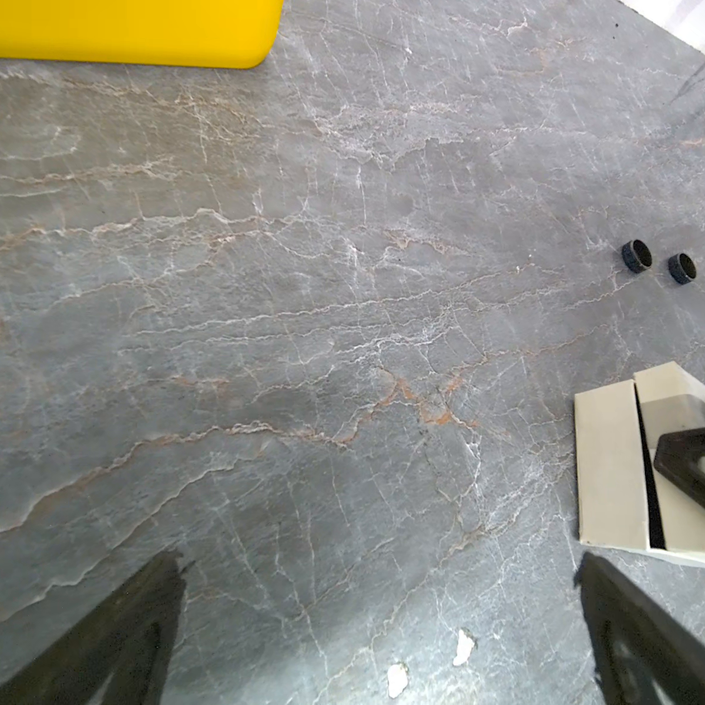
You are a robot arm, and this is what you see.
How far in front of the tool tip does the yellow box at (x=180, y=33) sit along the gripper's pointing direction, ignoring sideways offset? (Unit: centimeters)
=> ~12.8 cm
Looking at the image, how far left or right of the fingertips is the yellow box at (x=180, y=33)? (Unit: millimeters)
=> left 78 mm
